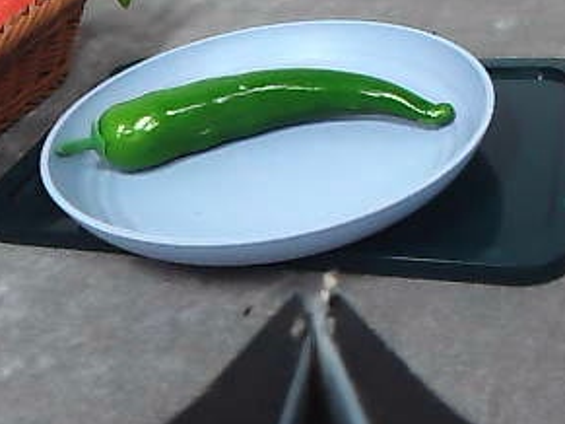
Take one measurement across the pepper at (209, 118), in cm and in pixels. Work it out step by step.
Real size ≈ 15.4 cm
Edges: (80, 138), (411, 89)
Size in the image = √((411 - 80)² + (138 - 89)²) = 335 px
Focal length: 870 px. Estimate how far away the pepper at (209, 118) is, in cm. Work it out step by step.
Distance from the camera = focal length · real size / size in the image = 870 · 15.4 / 335 = 40.0 cm
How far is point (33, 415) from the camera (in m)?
0.296
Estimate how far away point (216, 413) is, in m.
0.092
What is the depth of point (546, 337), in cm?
29.1
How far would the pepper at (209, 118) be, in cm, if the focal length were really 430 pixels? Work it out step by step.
Distance from the camera = focal length · real size / size in the image = 430 · 15.4 / 335 = 19.8 cm
